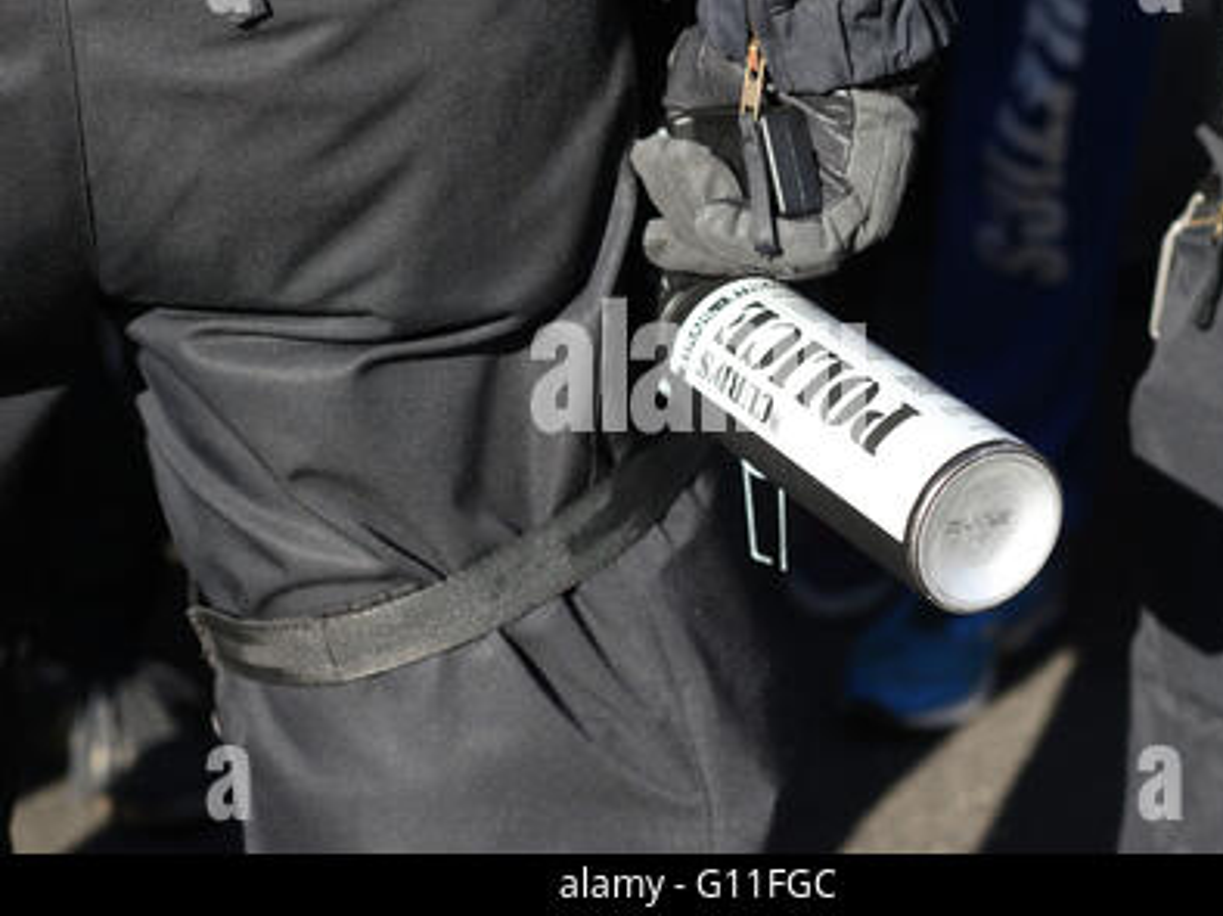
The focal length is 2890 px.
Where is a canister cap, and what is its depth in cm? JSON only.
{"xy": [985, 529], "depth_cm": 103.9}
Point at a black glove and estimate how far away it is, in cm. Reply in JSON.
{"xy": [734, 218], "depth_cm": 106.5}
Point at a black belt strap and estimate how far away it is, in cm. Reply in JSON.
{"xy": [457, 591], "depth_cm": 112.9}
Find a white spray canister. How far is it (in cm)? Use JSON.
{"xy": [870, 442], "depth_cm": 102.4}
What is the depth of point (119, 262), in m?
1.052
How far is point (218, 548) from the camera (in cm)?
113.2
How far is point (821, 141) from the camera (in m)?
1.071
